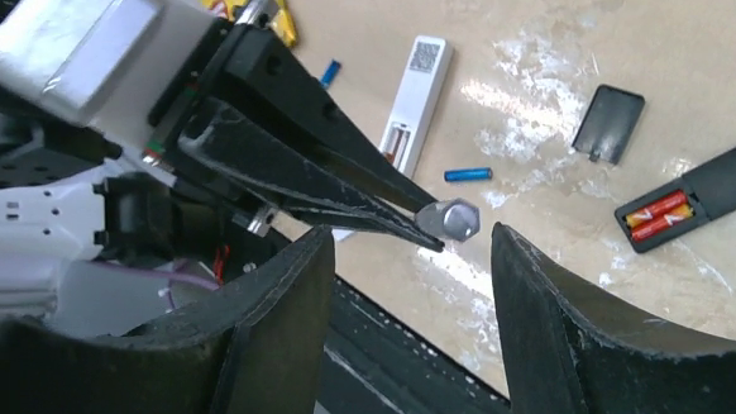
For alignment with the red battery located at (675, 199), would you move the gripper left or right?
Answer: right
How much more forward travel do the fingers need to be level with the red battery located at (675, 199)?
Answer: 133 mm
